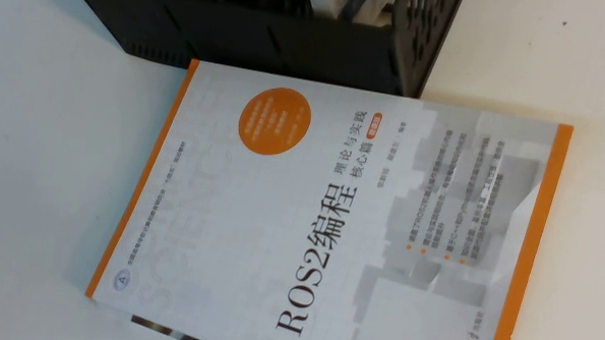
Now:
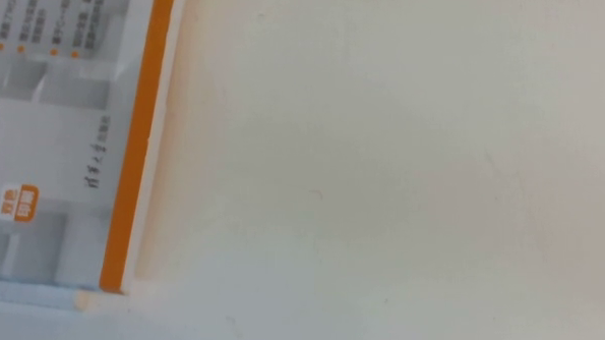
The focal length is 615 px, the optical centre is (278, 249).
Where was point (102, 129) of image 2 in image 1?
[477, 321]
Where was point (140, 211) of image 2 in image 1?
out of view
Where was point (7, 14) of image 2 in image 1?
[416, 223]
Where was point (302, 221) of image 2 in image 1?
out of view
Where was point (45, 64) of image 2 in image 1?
[439, 265]
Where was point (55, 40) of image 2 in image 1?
[448, 248]
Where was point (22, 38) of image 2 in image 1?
[425, 243]
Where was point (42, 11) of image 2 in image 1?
[441, 224]
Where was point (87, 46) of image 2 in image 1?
[472, 256]
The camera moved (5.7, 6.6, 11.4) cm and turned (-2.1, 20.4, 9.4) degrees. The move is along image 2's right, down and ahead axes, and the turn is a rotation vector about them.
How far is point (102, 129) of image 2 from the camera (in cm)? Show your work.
Match in image 1: (477, 321)
Lens distortion: small
Without the rotation = (477, 321) rotated by (2.1, -20.4, -9.4) degrees = (259, 281)
Parallax in x = 259 - 102 = 157 px
Pixels from centre = 259 - 278 = -19 px
Depth = (focal length · move right - pixels from centre · move ahead) / parallax = (615 · 5.7 - (-19) · 11.4) / 157 = (3505.5 - (-216.6)) / 157 = 3722.1 / 157 = 23.7 cm
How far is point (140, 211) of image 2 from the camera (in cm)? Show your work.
Match in image 1: out of view, so can't triangulate
Estimated depth ≈ 24.6 cm
